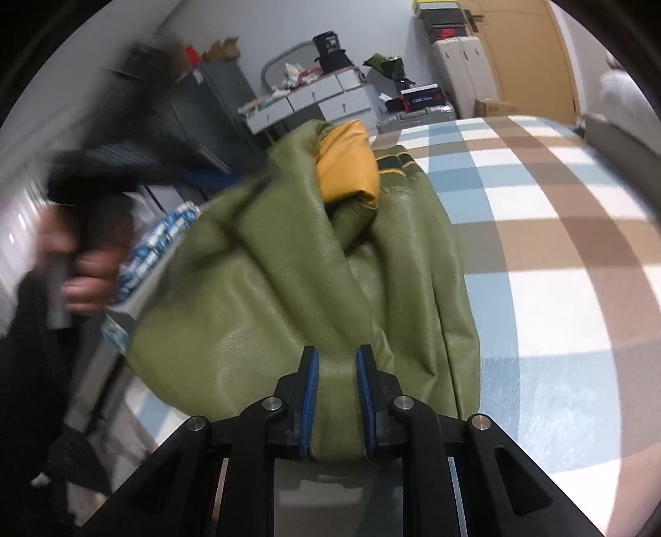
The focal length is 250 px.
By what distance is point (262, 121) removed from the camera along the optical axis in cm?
150.6

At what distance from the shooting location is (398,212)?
13.8cm

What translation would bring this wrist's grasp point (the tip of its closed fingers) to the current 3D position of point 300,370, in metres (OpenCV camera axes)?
(-0.016, -0.002, -0.032)

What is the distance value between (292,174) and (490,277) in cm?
13.7

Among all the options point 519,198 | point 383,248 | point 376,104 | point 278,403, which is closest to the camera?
point 278,403

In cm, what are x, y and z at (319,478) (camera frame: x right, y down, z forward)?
(-0.9, 9.7, 10.0)

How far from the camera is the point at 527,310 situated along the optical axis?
11.4cm

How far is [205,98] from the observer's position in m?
1.398

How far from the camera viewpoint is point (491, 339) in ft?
0.374

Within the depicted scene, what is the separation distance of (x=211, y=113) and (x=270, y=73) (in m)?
0.585

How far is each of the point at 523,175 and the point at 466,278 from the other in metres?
0.166

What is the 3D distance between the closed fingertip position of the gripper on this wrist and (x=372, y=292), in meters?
0.037

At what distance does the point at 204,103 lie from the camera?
1.440 m

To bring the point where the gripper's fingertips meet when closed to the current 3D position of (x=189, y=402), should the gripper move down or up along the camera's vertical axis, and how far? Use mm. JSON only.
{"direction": "down", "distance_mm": 35}

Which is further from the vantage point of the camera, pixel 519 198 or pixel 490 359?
pixel 519 198

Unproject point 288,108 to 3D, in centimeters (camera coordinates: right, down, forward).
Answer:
(-34.0, -118.6, 141.2)

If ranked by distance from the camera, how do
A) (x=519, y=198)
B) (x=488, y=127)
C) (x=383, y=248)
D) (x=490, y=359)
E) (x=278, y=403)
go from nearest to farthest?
1. (x=278, y=403)
2. (x=490, y=359)
3. (x=383, y=248)
4. (x=519, y=198)
5. (x=488, y=127)

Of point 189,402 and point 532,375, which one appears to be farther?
point 189,402

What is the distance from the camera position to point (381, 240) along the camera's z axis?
0.448ft

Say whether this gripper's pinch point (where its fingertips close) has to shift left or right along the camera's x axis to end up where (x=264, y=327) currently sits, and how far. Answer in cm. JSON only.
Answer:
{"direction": "left", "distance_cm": 4.2}

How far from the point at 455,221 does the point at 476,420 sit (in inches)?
6.69

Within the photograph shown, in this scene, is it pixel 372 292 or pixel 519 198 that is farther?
pixel 519 198

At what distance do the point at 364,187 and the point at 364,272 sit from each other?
47mm

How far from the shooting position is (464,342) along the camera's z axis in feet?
0.365

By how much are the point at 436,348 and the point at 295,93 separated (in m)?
1.798

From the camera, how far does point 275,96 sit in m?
1.381

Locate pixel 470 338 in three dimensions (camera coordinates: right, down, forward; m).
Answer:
(0.065, 0.027, 0.112)
